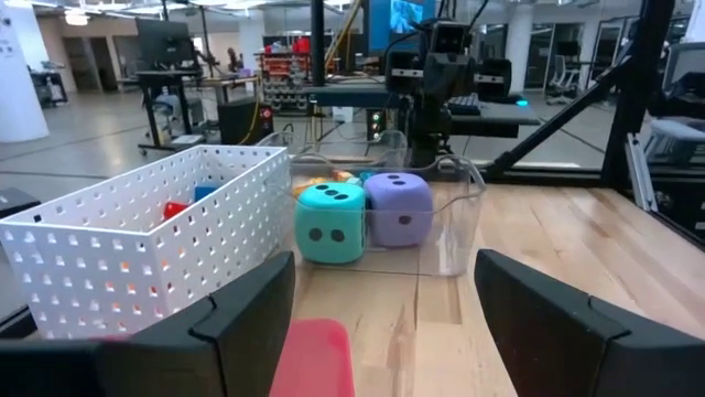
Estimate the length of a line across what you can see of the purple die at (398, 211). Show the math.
Physical size ≈ 10.1 cm
Edge pixels: (398, 173), (398, 246)
Apparent size = 246 − 173 = 73 px
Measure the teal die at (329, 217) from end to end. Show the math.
Physical size ≈ 10.1 cm
Edge pixels: (328, 263), (330, 183)
Apparent size = √((330 − 328)² + (263 − 183)²) = 80 px
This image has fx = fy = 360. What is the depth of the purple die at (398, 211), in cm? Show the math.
Depth = focal length × physical size / apparent size = 360 × 10.1 / 73 = 49.8 cm
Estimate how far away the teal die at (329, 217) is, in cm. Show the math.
Depth = focal length × physical size / apparent size = 360 × 10.1 / 80 = 45.5 cm
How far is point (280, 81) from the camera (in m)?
4.073
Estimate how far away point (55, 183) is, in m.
3.330
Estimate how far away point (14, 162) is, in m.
3.890
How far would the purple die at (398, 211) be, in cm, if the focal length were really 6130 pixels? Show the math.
Depth = focal length × physical size / apparent size = 6130 × 10.1 / 73 = 848.1 cm
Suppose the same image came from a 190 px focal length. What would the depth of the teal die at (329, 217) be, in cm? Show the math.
Depth = focal length × physical size / apparent size = 190 × 10.1 / 80 = 24.0 cm
